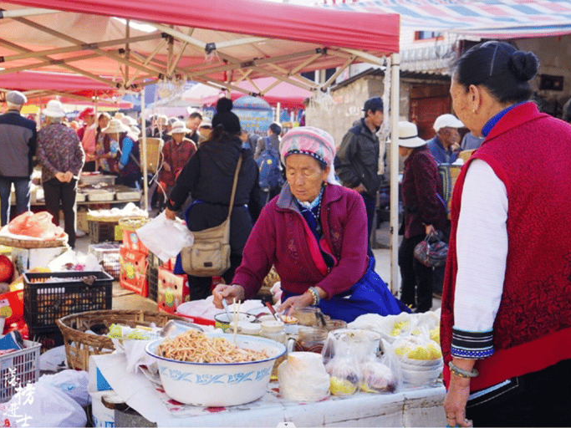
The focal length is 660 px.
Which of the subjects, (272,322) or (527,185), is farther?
(272,322)

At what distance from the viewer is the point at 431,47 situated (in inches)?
637

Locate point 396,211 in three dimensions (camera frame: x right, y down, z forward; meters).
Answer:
(0.87, -0.02, 5.15)

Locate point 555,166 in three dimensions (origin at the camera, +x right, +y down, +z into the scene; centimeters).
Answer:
(74, -13, 182)

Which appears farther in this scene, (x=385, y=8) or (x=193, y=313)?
(x=385, y=8)

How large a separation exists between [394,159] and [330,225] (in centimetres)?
196

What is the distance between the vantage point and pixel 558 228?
71.1 inches

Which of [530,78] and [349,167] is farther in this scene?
[349,167]

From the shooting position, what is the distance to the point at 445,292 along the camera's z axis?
1994mm

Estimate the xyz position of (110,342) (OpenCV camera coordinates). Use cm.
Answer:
(-90, 66, 339)

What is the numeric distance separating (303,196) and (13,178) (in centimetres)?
660

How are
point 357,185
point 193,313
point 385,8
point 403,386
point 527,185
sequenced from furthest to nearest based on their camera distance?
point 385,8 → point 357,185 → point 193,313 → point 403,386 → point 527,185

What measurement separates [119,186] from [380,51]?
300 inches

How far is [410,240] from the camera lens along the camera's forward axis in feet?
21.0

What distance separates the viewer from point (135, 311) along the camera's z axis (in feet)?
13.6

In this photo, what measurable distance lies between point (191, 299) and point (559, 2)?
650 cm

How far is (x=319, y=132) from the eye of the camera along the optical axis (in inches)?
130

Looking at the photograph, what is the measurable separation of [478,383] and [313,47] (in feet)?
16.6

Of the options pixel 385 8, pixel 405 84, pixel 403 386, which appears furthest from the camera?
pixel 405 84

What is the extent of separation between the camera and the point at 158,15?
13.1 ft

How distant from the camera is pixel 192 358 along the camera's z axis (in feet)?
6.82

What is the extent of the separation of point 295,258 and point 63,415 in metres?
1.38

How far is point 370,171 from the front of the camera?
23.6ft
